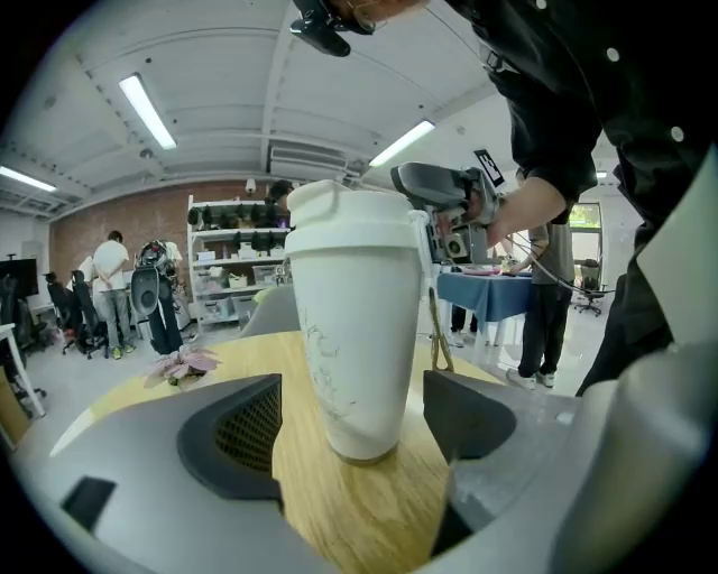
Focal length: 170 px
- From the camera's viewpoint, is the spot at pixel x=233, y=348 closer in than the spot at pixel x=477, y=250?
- No.
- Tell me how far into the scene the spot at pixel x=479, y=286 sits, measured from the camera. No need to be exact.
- The distance between the lens and the spot at pixel x=479, y=286 is 1.0 meters.
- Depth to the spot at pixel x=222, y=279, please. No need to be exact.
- The camera sees the spot at pixel x=222, y=279 at a depth of 2.1 meters.
